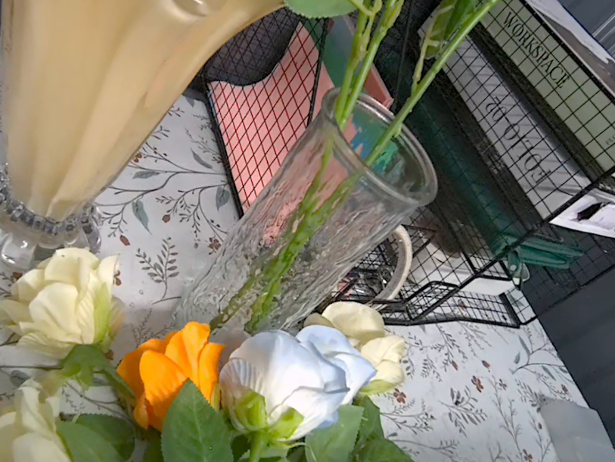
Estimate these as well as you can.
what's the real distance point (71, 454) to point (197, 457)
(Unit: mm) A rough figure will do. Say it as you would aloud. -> Sixty-six millimetres.
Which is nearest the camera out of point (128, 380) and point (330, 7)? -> Point (330, 7).
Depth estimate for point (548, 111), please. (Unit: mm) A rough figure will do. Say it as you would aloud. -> Five hundred five millimetres.
